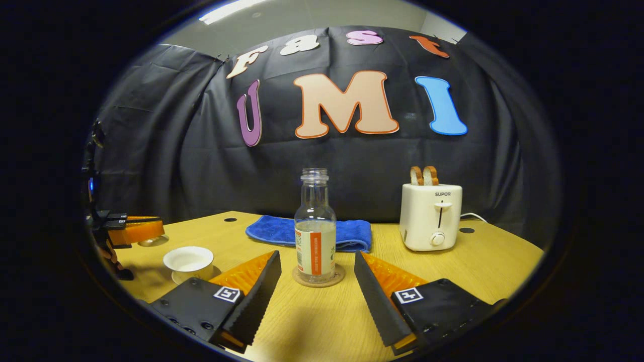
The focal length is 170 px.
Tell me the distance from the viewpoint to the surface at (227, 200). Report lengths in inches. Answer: It's 26.5 inches away.
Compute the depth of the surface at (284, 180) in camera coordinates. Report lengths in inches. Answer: It's roughly 23.4 inches from the lens.
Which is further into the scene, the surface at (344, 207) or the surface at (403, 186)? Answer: The surface at (344, 207) is deeper.
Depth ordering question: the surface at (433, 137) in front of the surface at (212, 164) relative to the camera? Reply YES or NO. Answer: YES
